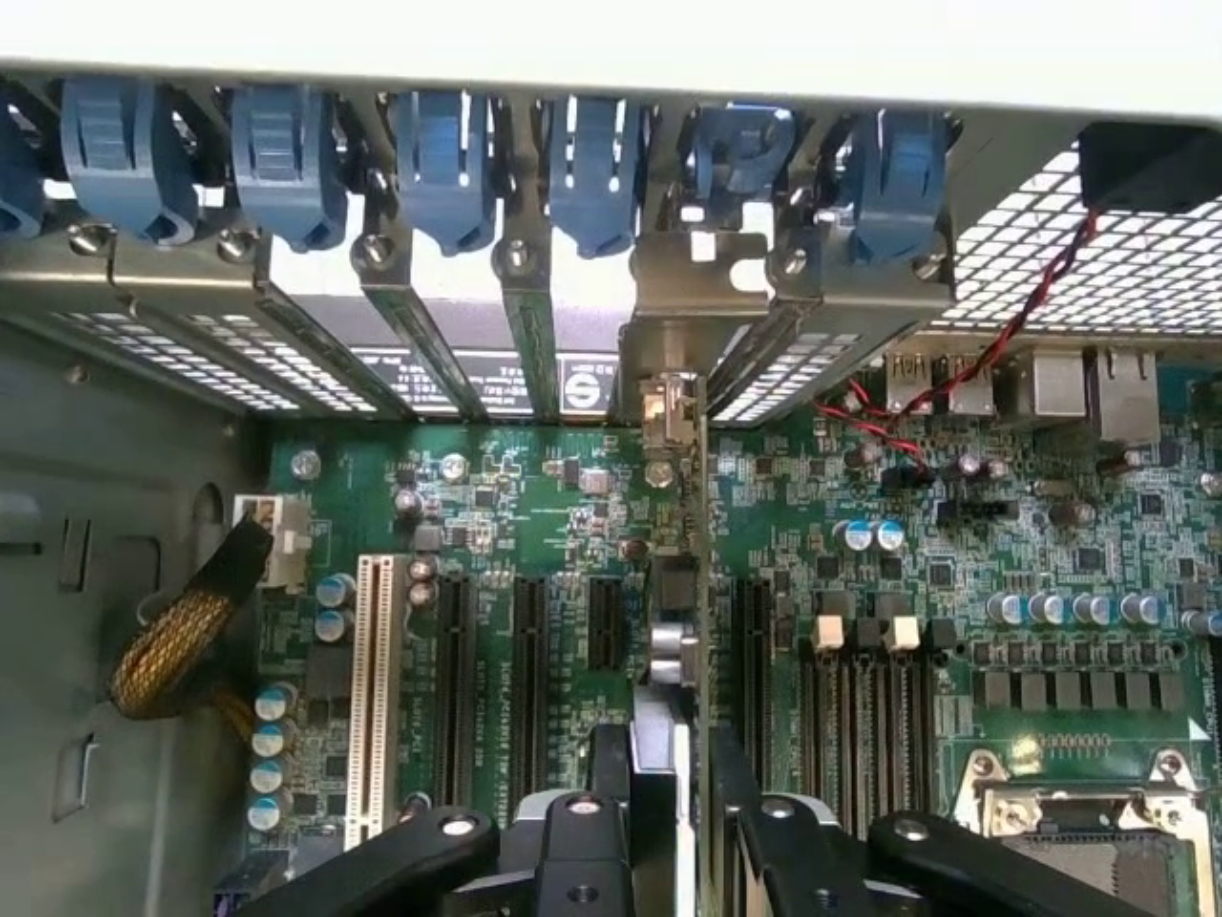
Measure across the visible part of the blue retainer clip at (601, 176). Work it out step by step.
Actual size ≈ 1.1 cm
Opposite edges: (549, 174), (637, 178)
Size in the image = √((637 - 549)² + (178 - 174)²) = 88 px
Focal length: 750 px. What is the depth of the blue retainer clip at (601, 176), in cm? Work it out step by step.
Distance from the camera = focal length · actual size / size in the image = 750 · 1.1 / 88 = 9.4 cm
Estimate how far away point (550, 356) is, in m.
0.149
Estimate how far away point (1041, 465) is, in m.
0.223
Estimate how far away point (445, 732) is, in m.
0.203
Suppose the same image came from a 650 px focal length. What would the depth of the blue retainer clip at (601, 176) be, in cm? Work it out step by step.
Distance from the camera = focal length · actual size / size in the image = 650 · 1.1 / 88 = 8.1 cm
